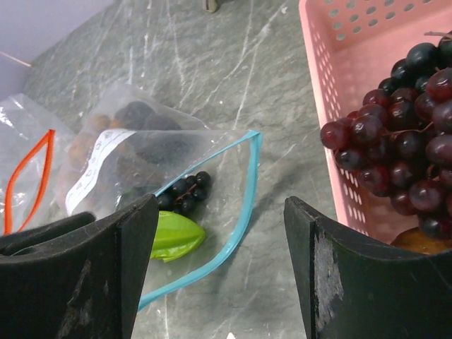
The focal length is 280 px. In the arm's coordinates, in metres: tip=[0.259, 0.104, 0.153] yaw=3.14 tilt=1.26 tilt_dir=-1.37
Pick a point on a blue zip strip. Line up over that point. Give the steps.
Blue zip strip: at (255, 137)
Going straight down, the gripper lands at: (309, 225)
Error right in the image ≈ -0.038 m
Error up in the image ≈ 0.089 m
Image right, in the arm's axes = (cos(yaw), sin(yaw)) = (cos(3.14), sin(3.14)) = (-1.000, 0.002)
Image up, in the arm's axes = (-sin(yaw), cos(yaw)) = (-0.002, -1.000)
Move = error right × image right + error up × image up = -0.038 × (-1.000, 0.002) + 0.089 × (-0.002, -1.000) = (0.038, -0.089) m
Target = tip + move = (0.259, 0.104) + (0.038, -0.089) = (0.297, 0.015) m
Distance to move = √(0.038² + (-0.089)²) = 0.097 m
Lined up before moving (within 0.02 m)? 0.097 ≥ 0.02, so no
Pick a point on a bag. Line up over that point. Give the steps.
Bag: at (135, 146)
Going straight down, the gripper lands at: (309, 225)
Error right in the image ≈ -0.148 m
Error up in the image ≈ 0.082 m
Image right, in the arm's axes = (cos(yaw), sin(yaw)) = (cos(3.14), sin(3.14)) = (-1.000, 0.002)
Image up, in the arm's axes = (-sin(yaw), cos(yaw)) = (-0.002, -1.000)
Move = error right × image right + error up × image up = -0.148 × (-1.000, 0.002) + 0.082 × (-0.002, -1.000) = (0.148, -0.082) m
Target = tip + move = (0.259, 0.104) + (0.148, -0.082) = (0.407, 0.022) m
Distance to move = √(0.148² + (-0.082)²) = 0.169 m
Lined up before moving (within 0.02 m)? 0.169 ≥ 0.02, so no
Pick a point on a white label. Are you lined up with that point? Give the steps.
White label: at (110, 138)
Going straight down, the gripper lands at: (309, 225)
Error right in the image ≈ -0.166 m
Error up in the image ≈ 0.089 m
Image right, in the arm's axes = (cos(yaw), sin(yaw)) = (cos(3.14), sin(3.14)) = (-1.000, 0.002)
Image up, in the arm's axes = (-sin(yaw), cos(yaw)) = (-0.002, -1.000)
Move = error right × image right + error up × image up = -0.166 × (-1.000, 0.002) + 0.089 × (-0.002, -1.000) = (0.166, -0.089) m
Target = tip + move = (0.259, 0.104) + (0.166, -0.089) = (0.425, 0.015) m
Distance to move = √(0.166² + (-0.089)²) = 0.188 m
Lined up (within 0.02 m)? 0.188 ≥ 0.02, so no
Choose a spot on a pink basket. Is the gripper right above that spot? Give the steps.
Pink basket: at (355, 38)
Going straight down, the gripper lands at: (309, 225)
Error right in the image ≈ 0.068 m
Error up in the image ≈ 0.179 m
Image right, in the arm's axes = (cos(yaw), sin(yaw)) = (cos(3.14), sin(3.14)) = (-1.000, 0.002)
Image up, in the arm's axes = (-sin(yaw), cos(yaw)) = (-0.002, -1.000)
Move = error right × image right + error up × image up = 0.068 × (-1.000, 0.002) + 0.179 × (-0.002, -1.000) = (-0.068, -0.179) m
Target = tip + move = (0.259, 0.104) + (-0.068, -0.179) = (0.191, -0.075) m
Distance to move = √((-0.068)² + (-0.179)²) = 0.191 m
Lined up (within 0.02 m)? 0.191 ≥ 0.02, so no
